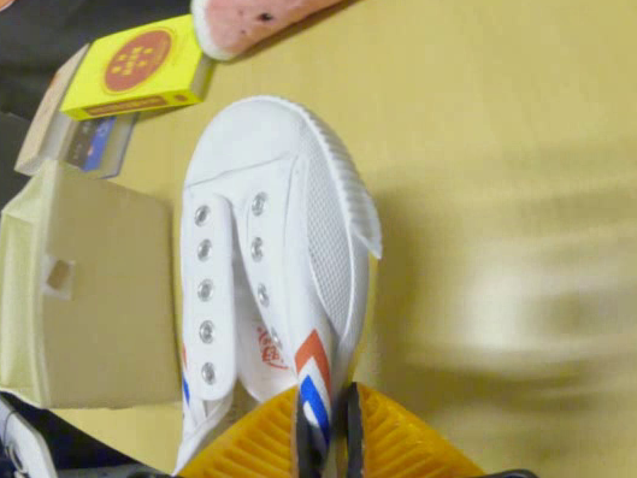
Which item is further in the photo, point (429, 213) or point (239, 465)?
point (429, 213)

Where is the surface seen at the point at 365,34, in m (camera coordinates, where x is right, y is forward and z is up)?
(0.050, 0.374, 0.261)

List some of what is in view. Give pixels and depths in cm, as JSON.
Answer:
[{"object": "pale wooden tabletop", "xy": [618, 136], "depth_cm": 21.5}, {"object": "brown cardboard storage box", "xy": [88, 293], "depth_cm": 31.6}]

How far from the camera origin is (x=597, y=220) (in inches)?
8.47

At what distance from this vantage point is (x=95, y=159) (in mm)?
561

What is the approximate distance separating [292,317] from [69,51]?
102.0cm

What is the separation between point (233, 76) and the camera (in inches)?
18.58

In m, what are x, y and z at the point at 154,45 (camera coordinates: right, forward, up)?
(-0.259, 0.488, 0.336)

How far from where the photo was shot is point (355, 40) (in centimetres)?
37.9

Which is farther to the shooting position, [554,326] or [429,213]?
[429,213]

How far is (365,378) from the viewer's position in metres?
0.28

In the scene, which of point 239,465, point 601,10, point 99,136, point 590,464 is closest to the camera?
point 239,465

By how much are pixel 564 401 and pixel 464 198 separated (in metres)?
0.19

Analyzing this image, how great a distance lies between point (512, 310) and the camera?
0.23 metres

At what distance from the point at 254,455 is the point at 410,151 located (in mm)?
281

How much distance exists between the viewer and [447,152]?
0.951 ft

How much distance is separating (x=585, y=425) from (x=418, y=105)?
325 mm

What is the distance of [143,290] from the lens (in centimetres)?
38.1
